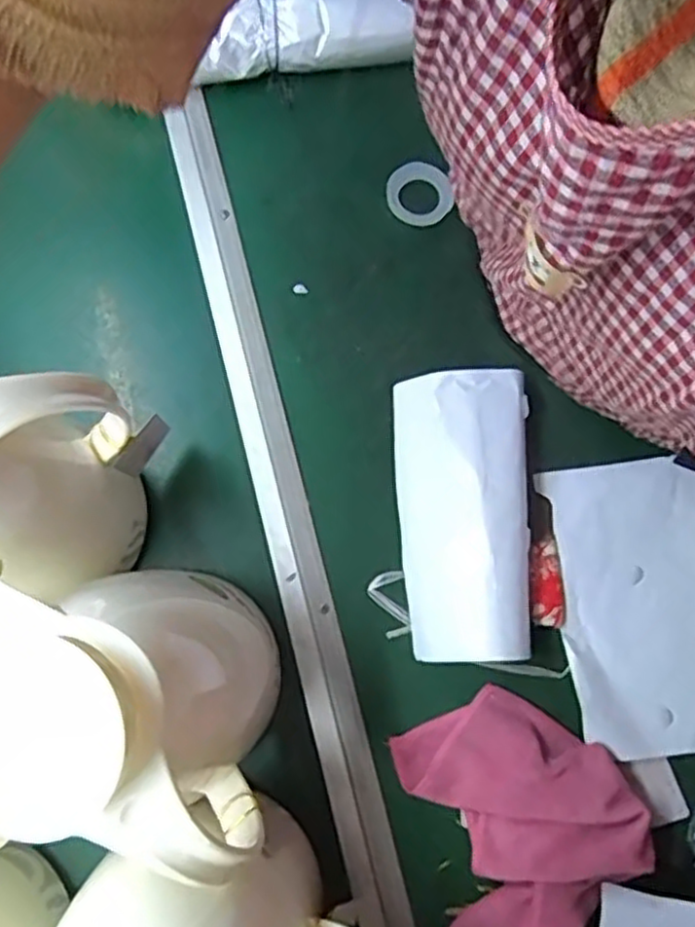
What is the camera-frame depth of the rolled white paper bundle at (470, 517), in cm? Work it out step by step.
Edges: (461, 369), (463, 663)
Physical span across the view ≈ 23.3 cm
Span in the image = √((463 - 461)² + (663 - 369)²) = 294 px
Focal length ≈ 710 px
Distance = focal length · physical span / span in the image = 710 · 23.3 / 294 = 56.3 cm
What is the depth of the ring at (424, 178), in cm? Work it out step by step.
Edges: (385, 195), (453, 195)
Physical span across the view ≈ 6.1 cm
Span in the image = 453 - 385 = 68 px
Distance = focal length · physical span / span in the image = 710 · 6.1 / 68 = 63.7 cm
